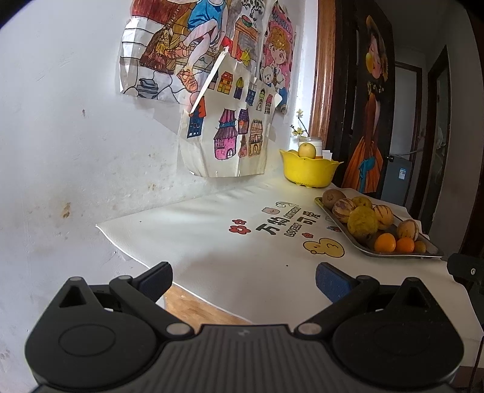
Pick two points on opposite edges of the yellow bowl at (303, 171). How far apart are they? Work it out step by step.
Actual size ≈ 17.2 cm
Edges: (283, 164), (333, 176)
Apparent size = √((333 − 283)² + (176 − 164)²) = 51 px
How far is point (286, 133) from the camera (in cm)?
78.8
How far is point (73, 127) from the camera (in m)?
0.198
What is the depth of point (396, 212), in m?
0.579
